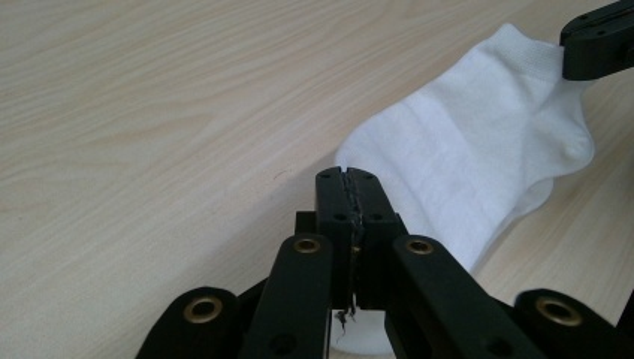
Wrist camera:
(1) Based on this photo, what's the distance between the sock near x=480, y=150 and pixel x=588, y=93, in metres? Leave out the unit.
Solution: 0.201
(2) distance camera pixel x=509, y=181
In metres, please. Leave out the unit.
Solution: 0.156
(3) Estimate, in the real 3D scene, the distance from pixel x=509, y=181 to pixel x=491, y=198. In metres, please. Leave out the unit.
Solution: 0.015
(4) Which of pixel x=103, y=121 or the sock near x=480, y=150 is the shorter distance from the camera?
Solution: sock near x=480, y=150
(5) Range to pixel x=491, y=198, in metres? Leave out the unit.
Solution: 0.151
